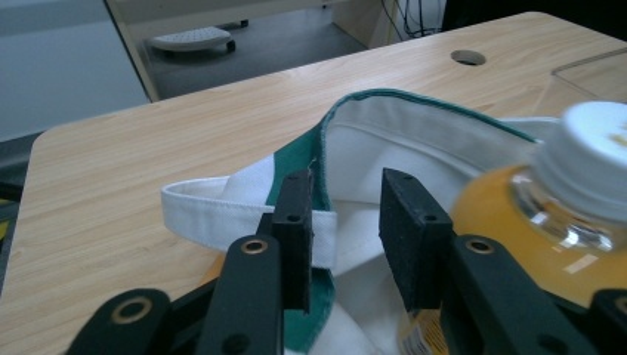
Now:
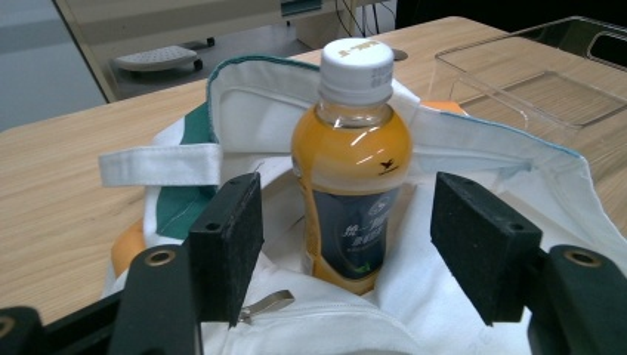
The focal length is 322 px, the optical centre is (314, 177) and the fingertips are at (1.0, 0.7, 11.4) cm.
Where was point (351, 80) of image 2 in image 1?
[617, 188]
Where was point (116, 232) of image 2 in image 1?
[173, 269]
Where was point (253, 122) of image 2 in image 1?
[359, 166]
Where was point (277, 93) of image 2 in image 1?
[399, 136]
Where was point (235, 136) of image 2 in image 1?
[333, 181]
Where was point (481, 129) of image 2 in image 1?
out of view
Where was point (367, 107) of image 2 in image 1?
[608, 223]
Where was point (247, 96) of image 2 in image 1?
[355, 135]
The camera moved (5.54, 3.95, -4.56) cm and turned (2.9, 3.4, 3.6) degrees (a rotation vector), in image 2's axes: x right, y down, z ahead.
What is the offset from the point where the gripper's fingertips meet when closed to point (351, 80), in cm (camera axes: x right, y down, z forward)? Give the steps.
Match in image 1: (617, 188)
Lens distortion: small
With the camera's turn undone = (617, 188) rotated by (-2.9, -3.4, -3.6) degrees = (584, 186)
Parallax in x = 584 - 351 = 233 px
Pixels from centre = 584 - 314 = 270 px
Depth = (focal length * move right - pixels from centre * move ahead) / parallax = (322 * 5.54 - 270 * (-4.56)) / 233 = (1783.88 - (-1231.2)) / 233 = 3015.08 / 233 = 12.9 cm
Right of the camera = (x - centre x) * depth / focal length = (351 - 314) * 12.9 / 322 = 1.5 cm
Down from the camera = (y - centre y) * depth / focal length = (80 - 177) * 12.9 / 322 = -3.9 cm
From the fingertips = (right, down, depth) - fingertips = (1.5, -3.9, 12.9) - (1.0, 0.7, 11.4) = (0.5, -4.6, 1.5) cm
Between the fingers? no
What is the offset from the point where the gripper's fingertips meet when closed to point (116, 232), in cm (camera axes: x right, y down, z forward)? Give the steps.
Match in image 1: (173, 269)
Lens distortion: small
With the camera's turn undone = (173, 269) rotated by (-2.9, -3.4, -3.6) degrees = (154, 300)
Parallax in y = 300 - 232 = 68 px
Pixels from centre = 300 - 177 = 123 px
Depth = (focal length * move down - pixels from centre * move ahead) / parallax = (322 * 3.95 - 123 * (-4.56)) / 68 = (1271.9 - (-560.88)) / 68 = 1832.78 / 68 = 27.0 cm
Right of the camera: about -16.8 cm
Down from the camera: about 4.7 cm
From the fingertips = (right, down, depth) - fingertips = (-16.8, 4.7, 27.0) - (1.0, 0.7, 11.4) = (-17.8, 4.0, 15.6) cm
Between the fingers? no
